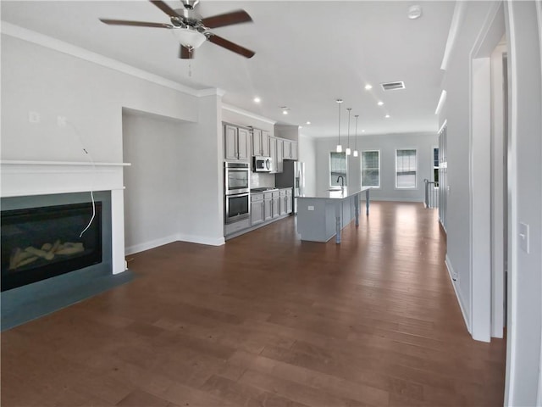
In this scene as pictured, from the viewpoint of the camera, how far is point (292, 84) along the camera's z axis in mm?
5094

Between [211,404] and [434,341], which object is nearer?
[211,404]

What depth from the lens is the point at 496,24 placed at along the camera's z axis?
1.80 metres

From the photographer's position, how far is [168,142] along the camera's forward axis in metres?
5.72

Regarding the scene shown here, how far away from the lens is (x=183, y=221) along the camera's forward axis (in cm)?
598

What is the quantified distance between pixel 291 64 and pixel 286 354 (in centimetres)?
356

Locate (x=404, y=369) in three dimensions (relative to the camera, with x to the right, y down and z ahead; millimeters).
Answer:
(897, 1113, 2059)

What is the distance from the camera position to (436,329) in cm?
257

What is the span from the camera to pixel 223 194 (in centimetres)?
584

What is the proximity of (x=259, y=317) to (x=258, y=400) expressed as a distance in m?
1.04

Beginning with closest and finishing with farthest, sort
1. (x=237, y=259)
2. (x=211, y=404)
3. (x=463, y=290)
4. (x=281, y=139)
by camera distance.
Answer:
1. (x=211, y=404)
2. (x=463, y=290)
3. (x=237, y=259)
4. (x=281, y=139)

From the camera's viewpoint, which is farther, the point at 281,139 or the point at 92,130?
the point at 281,139

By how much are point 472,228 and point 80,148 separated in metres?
4.19

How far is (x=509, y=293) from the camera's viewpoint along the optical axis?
1.30 m

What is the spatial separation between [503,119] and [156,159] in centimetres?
498

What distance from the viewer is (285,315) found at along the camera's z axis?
286cm

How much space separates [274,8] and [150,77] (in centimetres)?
261

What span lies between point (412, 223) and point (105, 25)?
23.7 ft

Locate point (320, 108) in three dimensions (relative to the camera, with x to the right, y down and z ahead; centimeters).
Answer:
(116, -221, 716)

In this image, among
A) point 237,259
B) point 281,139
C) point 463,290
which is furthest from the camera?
point 281,139

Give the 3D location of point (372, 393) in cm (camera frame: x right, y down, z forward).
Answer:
(61, 114, 184)

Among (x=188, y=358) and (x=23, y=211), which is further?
(x=23, y=211)

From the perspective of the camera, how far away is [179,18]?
238 cm
